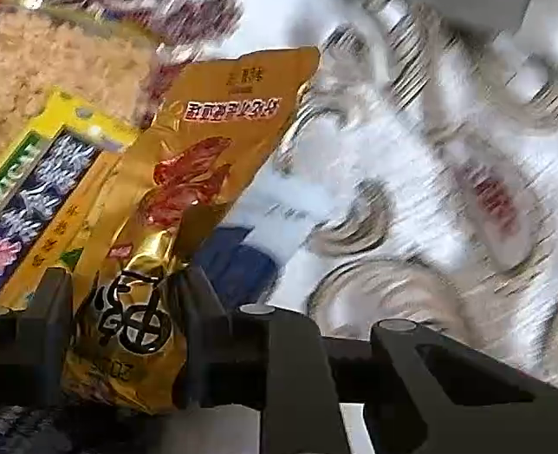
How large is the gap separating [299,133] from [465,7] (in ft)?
0.349

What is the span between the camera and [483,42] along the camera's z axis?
0.308m

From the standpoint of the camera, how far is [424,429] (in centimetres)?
7.1

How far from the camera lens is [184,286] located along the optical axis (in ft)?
0.421

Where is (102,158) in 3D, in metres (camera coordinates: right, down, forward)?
(-0.059, -0.023, 0.210)

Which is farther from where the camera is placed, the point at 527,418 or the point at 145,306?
the point at 145,306

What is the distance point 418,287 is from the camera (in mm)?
222

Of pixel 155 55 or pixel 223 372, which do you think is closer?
pixel 223 372

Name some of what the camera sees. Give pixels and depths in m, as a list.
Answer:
- yellow pack [13, 224]: 0.194 m
- rice-cracker pack [22, 95]: 0.232 m
- gold snack pack [194, 172]: 0.141 m

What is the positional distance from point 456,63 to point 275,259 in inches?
5.63

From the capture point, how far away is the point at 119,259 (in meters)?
0.137

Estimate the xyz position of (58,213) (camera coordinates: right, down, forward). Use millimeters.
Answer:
(-70, -3, 199)

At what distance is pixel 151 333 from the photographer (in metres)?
0.133

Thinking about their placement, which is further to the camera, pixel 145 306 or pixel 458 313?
pixel 458 313

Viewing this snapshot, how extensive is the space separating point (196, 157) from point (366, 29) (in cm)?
17.8

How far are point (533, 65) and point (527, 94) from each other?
0.068 feet

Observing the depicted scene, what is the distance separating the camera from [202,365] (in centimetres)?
10.2

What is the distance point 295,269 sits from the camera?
0.745 ft
